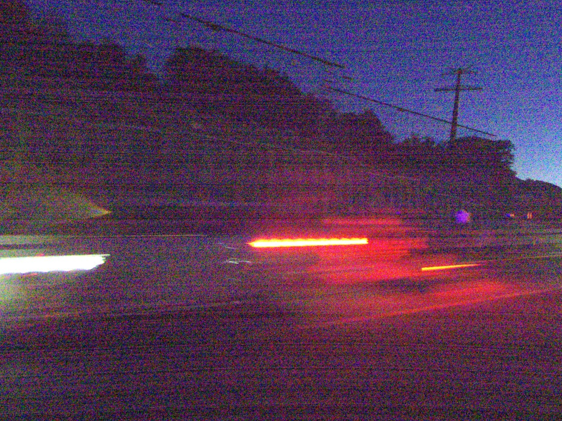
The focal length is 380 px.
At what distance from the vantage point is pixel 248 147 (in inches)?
2206

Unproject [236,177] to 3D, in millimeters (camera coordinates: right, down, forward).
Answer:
(-6079, -4451, 54417)

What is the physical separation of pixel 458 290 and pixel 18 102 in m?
51.9

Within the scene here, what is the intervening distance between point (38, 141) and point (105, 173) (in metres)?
7.16

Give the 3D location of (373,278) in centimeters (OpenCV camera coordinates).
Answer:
(152, 107, 615)

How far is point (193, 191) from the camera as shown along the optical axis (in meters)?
51.6

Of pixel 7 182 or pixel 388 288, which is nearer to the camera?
pixel 388 288

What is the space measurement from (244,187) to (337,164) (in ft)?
55.9

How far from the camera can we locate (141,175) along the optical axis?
4830 cm

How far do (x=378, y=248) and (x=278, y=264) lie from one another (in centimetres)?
195

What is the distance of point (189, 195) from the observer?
5138 centimetres

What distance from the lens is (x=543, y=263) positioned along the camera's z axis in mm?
10958

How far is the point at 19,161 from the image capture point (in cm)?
4322

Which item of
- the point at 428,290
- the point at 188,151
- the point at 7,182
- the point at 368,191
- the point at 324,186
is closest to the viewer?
the point at 428,290

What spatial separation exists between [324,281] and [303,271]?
0.39 metres

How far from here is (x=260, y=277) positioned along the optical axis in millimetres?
5302

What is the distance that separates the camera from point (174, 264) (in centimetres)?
515

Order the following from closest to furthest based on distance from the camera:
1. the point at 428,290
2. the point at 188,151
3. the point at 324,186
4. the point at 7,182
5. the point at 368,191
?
the point at 428,290 → the point at 7,182 → the point at 188,151 → the point at 324,186 → the point at 368,191

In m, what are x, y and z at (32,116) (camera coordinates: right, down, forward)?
(-26.89, -9.82, 44.38)

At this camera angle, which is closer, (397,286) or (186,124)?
(397,286)

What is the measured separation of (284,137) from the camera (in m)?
77.6

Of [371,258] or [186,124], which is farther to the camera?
[186,124]

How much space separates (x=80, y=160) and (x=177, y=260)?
47.3 metres
